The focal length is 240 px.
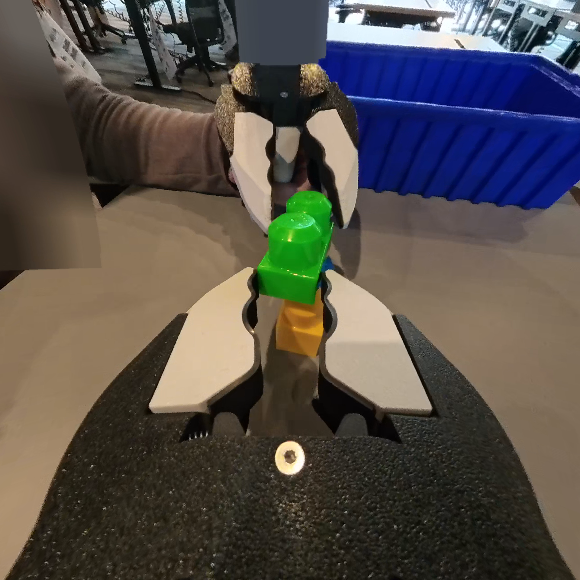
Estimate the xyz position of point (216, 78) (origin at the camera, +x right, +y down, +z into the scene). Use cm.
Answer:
(-91.5, -262.7, 302.5)

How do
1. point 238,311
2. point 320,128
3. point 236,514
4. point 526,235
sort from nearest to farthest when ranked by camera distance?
point 236,514, point 238,311, point 320,128, point 526,235

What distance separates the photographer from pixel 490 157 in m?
0.28

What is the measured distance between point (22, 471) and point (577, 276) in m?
0.48

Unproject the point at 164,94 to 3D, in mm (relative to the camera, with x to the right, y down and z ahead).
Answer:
(-1367, -2128, 2651)

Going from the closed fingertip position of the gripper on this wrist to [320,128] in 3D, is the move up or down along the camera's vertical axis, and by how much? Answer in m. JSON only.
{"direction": "up", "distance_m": 0.102}

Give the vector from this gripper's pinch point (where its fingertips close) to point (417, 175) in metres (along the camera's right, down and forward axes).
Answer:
(0.161, -0.133, 0.162)

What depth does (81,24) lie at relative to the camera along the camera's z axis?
11.241 ft

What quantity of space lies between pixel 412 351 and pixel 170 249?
246 millimetres

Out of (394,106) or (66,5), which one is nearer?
(394,106)

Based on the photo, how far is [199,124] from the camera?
0.27m

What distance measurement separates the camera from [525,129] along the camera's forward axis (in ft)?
0.79

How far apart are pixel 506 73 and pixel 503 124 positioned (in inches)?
10.73

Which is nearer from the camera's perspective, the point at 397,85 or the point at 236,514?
the point at 236,514

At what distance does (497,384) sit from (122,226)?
37.8 cm

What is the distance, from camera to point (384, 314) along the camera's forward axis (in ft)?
0.30

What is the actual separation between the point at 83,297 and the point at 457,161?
1.351 ft

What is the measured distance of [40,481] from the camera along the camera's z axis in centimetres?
13.8

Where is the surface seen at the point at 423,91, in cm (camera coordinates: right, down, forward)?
(23.1, -34.4, 42.2)

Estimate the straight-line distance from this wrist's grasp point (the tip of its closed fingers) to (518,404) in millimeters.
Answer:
189

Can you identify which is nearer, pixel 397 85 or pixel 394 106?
pixel 394 106

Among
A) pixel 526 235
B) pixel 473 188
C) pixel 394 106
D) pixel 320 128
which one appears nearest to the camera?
pixel 320 128

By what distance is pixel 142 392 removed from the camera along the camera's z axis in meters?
0.07

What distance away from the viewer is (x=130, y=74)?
2.94m

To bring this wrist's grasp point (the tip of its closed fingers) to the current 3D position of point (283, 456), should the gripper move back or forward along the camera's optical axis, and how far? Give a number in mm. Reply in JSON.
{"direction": "back", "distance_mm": 92}

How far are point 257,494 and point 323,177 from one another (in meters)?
0.17

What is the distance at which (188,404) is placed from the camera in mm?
62
